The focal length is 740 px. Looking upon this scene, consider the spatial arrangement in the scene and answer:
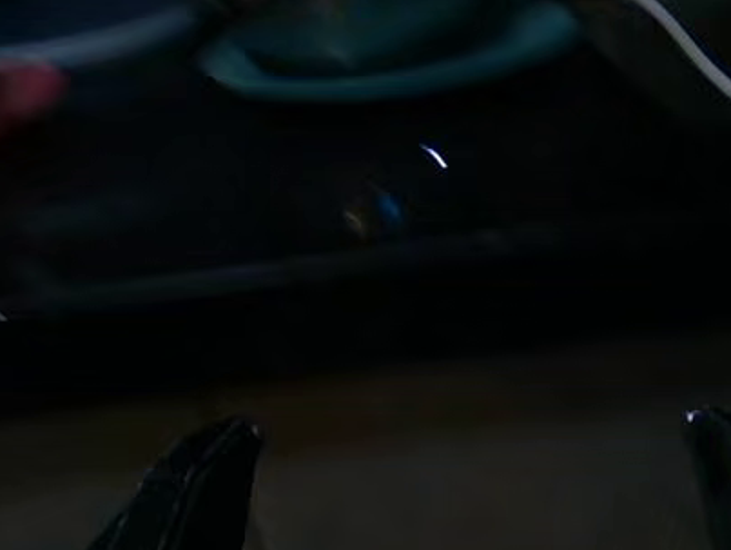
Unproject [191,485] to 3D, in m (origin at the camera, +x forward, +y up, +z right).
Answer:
(0.085, -0.024, -0.020)

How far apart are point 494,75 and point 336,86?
79 mm

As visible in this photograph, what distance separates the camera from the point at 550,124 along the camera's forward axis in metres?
0.316

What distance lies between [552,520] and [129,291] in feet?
0.738

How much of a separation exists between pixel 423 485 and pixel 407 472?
0.012 m

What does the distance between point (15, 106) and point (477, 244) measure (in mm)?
307

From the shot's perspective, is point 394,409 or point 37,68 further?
point 37,68

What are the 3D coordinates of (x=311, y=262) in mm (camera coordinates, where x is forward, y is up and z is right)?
(247, 4, -18)

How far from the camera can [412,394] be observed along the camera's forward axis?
1.000 ft

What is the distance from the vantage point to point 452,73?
37.5 cm

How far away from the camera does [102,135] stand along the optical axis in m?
0.382

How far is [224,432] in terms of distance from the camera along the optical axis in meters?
0.101

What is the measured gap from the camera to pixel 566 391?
30.4cm

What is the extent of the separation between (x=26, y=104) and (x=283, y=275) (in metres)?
0.261

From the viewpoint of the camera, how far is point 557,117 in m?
0.321

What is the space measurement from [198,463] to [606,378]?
244mm

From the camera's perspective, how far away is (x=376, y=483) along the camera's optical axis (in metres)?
0.331

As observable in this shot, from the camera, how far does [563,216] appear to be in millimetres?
240

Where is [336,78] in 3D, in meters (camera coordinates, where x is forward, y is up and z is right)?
(0.390, 0.100, -0.014)

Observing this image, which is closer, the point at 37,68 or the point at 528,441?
the point at 528,441
